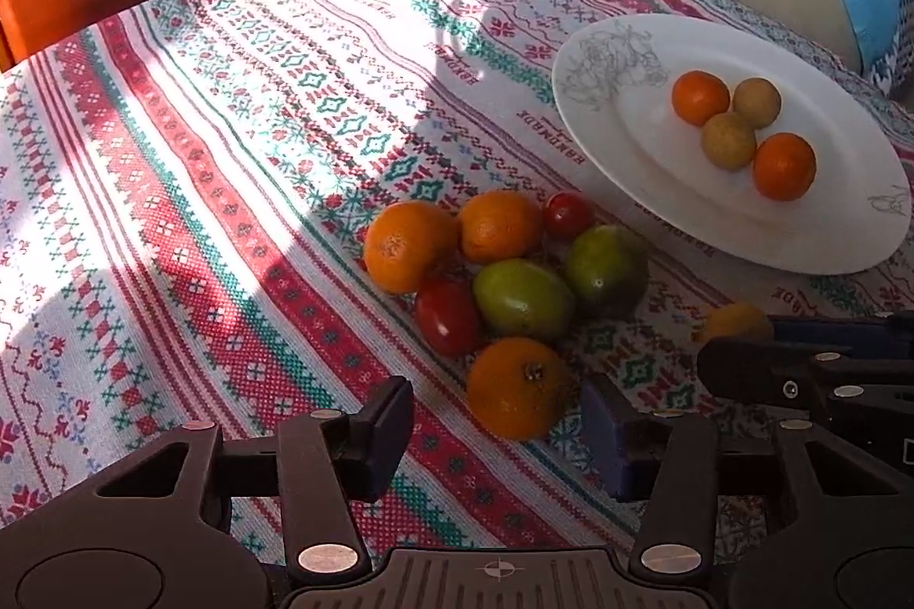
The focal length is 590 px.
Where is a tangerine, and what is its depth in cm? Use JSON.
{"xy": [519, 386], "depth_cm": 16.1}
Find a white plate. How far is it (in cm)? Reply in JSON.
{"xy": [852, 208], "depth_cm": 25.1}
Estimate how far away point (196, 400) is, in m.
0.164
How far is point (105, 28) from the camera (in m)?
0.255
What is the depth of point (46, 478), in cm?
13.4
